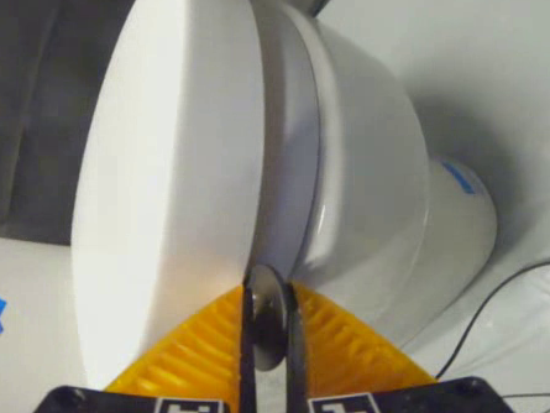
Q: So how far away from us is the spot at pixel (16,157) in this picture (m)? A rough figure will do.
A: That's 0.88 meters.
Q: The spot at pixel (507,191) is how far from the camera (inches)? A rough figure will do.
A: Estimated at 19 inches.
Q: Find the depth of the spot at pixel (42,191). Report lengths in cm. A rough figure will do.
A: Close to 99 centimeters.
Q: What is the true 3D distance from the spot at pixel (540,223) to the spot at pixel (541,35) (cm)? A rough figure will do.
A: ~32 centimeters
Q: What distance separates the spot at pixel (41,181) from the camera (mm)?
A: That's 971 millimeters.
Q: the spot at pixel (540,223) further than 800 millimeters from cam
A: no
